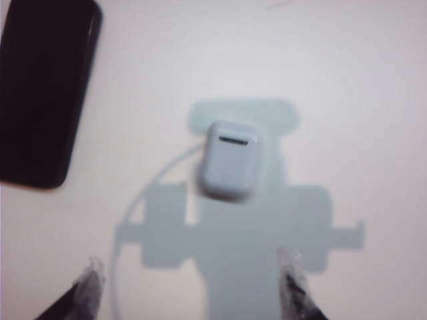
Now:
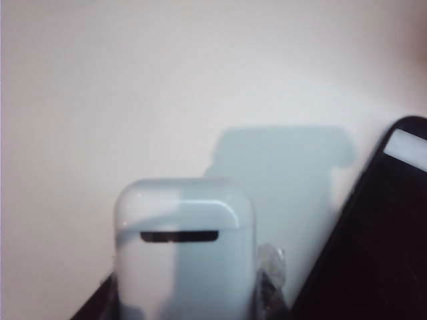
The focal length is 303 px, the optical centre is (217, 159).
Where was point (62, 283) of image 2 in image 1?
out of view
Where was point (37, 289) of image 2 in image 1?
out of view
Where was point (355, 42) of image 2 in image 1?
out of view
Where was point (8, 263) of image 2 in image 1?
out of view
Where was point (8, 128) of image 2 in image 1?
out of view
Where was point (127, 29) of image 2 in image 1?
out of view
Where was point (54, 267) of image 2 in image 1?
out of view
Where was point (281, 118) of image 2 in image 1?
out of view
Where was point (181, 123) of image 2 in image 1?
out of view
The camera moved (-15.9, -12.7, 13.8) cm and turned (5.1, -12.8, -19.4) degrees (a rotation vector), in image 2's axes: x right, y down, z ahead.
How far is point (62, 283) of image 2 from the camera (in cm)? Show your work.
Same point in image 1: out of view, so can't triangulate
Estimated depth ≈ 20.6 cm
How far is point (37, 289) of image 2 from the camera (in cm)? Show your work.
Same point in image 1: out of view, so can't triangulate
Estimated depth ≈ 20.9 cm
